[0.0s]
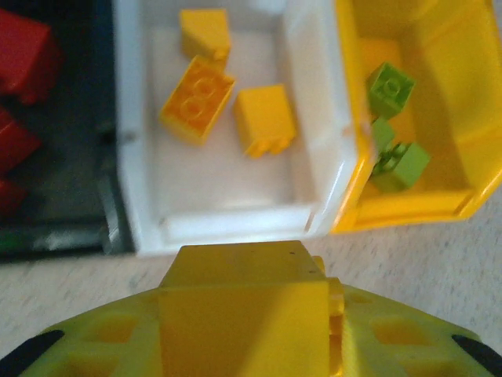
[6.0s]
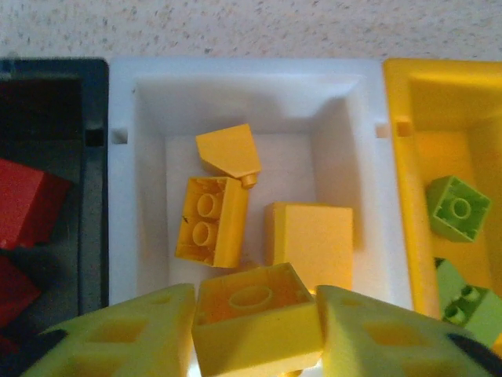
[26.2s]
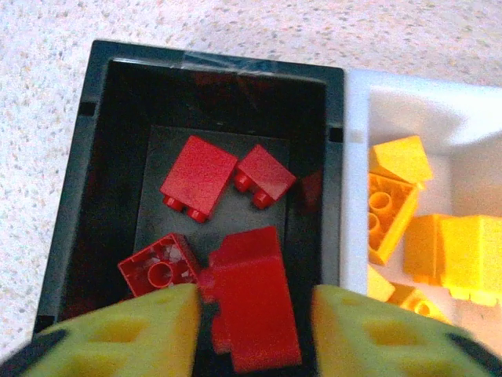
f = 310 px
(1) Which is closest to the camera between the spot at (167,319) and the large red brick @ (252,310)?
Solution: The spot at (167,319)
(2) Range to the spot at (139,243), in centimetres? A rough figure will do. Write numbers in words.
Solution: Twenty centimetres
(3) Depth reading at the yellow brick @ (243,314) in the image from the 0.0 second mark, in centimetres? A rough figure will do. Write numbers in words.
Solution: Six centimetres
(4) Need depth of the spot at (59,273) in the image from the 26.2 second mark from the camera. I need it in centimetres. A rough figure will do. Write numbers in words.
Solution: Twelve centimetres
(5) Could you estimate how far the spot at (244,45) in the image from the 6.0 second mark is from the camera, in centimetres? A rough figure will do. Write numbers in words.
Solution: Twenty-two centimetres
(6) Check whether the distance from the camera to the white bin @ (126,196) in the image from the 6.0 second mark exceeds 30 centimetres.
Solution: No
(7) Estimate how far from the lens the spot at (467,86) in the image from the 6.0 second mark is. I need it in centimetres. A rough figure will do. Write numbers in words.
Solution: Fifteen centimetres
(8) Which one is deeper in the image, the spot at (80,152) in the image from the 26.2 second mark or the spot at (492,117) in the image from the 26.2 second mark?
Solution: The spot at (492,117) in the image from the 26.2 second mark
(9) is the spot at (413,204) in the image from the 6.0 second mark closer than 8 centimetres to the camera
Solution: No
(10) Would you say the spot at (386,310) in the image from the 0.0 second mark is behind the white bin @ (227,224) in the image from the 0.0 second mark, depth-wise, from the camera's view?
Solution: No
